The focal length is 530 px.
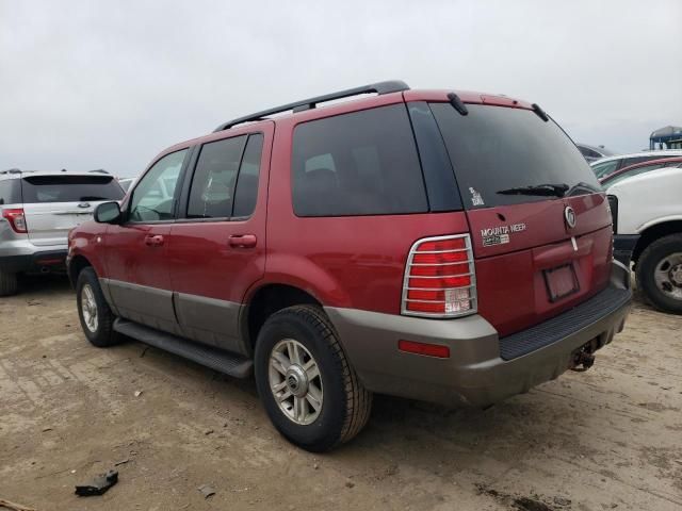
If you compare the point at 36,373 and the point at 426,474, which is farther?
the point at 36,373

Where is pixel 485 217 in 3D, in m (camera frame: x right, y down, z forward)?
(0.64, -0.17, 2.36)

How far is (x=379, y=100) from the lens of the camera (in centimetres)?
263

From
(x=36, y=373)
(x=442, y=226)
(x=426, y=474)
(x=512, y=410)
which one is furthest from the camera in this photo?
(x=36, y=373)

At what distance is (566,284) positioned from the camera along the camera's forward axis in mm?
2777

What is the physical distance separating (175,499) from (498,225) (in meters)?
2.01

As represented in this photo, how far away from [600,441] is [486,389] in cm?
113

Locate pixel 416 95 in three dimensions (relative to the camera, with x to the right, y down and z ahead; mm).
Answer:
(358, -764, 2547)

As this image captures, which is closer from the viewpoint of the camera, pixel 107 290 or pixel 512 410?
pixel 512 410

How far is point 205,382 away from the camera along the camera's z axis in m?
4.08

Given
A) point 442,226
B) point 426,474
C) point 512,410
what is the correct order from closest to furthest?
point 442,226 → point 426,474 → point 512,410

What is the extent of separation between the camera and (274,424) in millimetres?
3119

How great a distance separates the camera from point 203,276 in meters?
3.42

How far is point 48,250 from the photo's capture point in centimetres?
720

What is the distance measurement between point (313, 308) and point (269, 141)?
1.04 m

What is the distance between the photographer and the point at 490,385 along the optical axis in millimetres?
2277

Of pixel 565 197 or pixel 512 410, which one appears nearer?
pixel 565 197

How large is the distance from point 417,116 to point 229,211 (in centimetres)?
138

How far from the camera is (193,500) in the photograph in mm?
2574

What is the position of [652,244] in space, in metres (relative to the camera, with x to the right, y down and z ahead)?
(3.09, -0.11, 5.29)

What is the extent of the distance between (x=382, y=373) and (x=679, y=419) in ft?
6.45

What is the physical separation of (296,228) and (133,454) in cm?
161

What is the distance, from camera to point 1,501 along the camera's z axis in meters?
2.63
